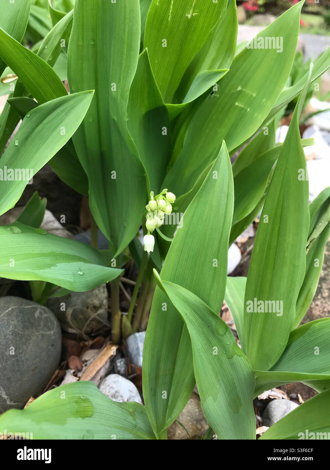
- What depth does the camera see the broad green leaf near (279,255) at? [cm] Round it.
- I'd say 26 cm.
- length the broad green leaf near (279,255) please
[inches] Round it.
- Best guess, 6 in.
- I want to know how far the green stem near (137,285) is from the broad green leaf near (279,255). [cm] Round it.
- Roughly 12 cm in a straight line.
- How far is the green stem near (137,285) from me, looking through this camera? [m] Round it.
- It's 0.34 m away.
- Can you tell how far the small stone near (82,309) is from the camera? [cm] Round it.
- It's 37 cm away.
